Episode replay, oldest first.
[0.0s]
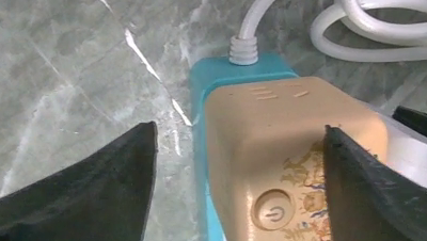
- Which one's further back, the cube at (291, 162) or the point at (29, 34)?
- The point at (29, 34)
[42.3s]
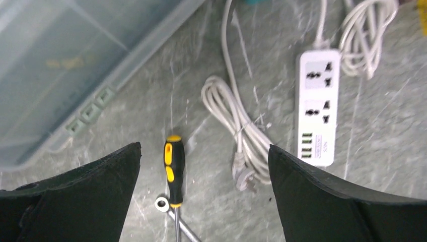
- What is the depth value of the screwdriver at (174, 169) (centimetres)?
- 29.8 cm
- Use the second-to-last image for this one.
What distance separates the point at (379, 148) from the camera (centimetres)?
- 15.7 cm
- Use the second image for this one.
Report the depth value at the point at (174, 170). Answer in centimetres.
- 30.0 cm
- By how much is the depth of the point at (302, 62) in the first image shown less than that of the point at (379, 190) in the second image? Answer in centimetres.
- 12.8 cm
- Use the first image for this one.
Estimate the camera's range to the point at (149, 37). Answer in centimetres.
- 21.6 cm
